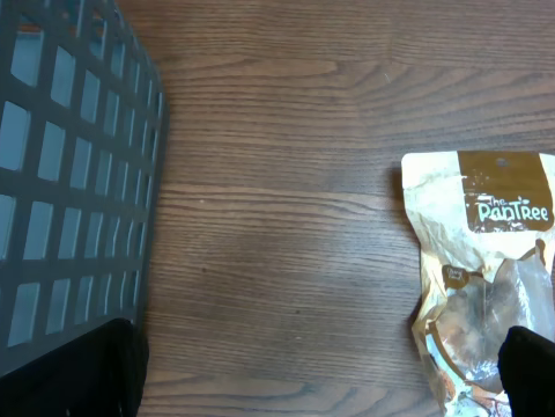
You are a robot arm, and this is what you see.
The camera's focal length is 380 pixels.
Tell me whether the jaws would still fall short of the dark plastic grid basket seen at (59, 110) once pushed 40 mm along their axis. Answer yes or no.
Answer: yes
Tell me whether the jaws would still fall short of the Pantree pouch seen at (494, 202) once pushed 400 mm along their axis. Answer yes or no.
Answer: no
Please say if the dark plastic grid basket seen at (59, 110) is on the left or right of the tool.
Answer: Left, I think.
which way to nudge the arm for the Pantree pouch seen at (494, 202), left or right
Answer: Right, no doubt.
